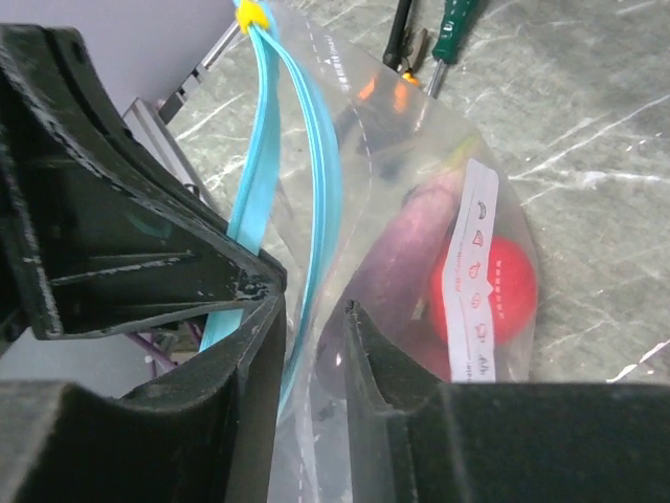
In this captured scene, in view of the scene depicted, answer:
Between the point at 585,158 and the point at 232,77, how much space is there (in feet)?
1.24

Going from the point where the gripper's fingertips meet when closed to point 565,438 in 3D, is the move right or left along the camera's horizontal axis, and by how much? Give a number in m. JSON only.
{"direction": "right", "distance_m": 0.023}

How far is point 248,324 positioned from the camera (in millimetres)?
117

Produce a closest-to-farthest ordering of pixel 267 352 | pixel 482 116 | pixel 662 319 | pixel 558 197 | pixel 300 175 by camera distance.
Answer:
pixel 267 352 < pixel 662 319 < pixel 558 197 < pixel 482 116 < pixel 300 175

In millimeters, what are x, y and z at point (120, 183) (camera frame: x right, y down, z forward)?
(-68, -21, 143)

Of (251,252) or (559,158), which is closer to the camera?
(251,252)

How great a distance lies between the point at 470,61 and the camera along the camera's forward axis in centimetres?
38.9

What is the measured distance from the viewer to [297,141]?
459 mm

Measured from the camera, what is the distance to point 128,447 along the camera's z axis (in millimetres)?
44

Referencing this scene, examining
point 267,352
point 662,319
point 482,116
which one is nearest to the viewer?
point 267,352

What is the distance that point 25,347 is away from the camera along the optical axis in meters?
0.61

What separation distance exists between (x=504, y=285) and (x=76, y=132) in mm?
221

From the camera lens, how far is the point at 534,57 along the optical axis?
36.5cm

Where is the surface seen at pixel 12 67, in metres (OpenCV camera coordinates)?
(-0.087, -0.049, 0.120)

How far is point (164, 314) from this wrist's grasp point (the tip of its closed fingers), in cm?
6.0

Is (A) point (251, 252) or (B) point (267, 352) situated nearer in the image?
(B) point (267, 352)

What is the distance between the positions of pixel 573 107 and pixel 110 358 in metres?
0.54

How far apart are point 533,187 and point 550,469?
0.35 metres

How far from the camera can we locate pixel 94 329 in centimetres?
16.0

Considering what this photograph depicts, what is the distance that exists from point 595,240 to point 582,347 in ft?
0.25

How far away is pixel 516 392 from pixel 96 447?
35mm

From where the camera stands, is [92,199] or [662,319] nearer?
[92,199]

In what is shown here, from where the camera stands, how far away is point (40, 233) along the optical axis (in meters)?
0.14

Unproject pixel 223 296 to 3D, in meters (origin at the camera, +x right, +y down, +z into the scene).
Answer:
(-0.043, 0.017, 0.175)

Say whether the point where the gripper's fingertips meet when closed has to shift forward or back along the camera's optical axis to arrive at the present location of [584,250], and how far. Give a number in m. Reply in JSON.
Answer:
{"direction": "forward", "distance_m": 0.178}

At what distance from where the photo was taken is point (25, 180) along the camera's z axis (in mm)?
134

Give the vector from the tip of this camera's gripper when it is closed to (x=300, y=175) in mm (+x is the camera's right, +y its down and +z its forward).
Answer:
(-27, -93, 302)
